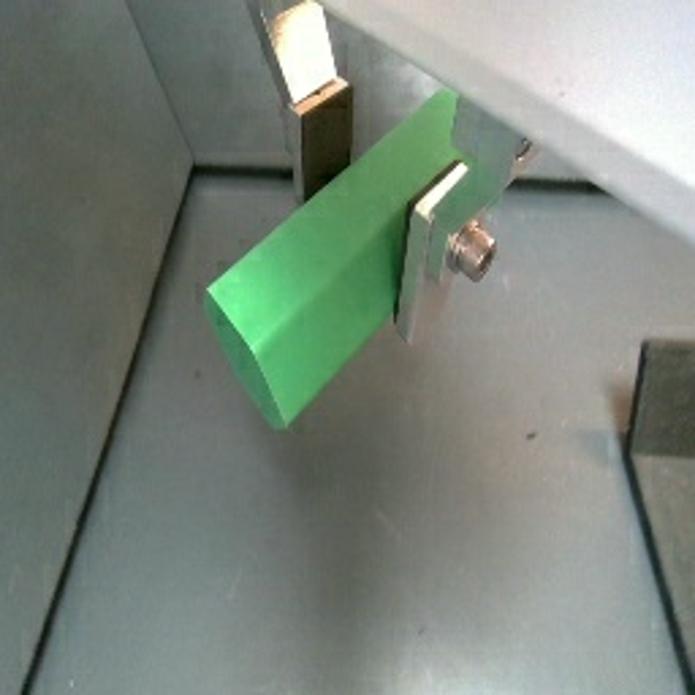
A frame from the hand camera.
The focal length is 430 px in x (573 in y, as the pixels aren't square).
farther from camera (point (487, 595) vs point (376, 61)):
point (376, 61)
camera range gap point (156, 245) over point (378, 633) (centimetres):
8.0
range point (376, 61) to point (234, 180) (centimetres):
11.2
point (234, 180) depth estimate (centimetres):
29.5
point (169, 669) distance from viewpoint (centimetres):
16.4
point (237, 318) z-depth (centimetres):
11.8
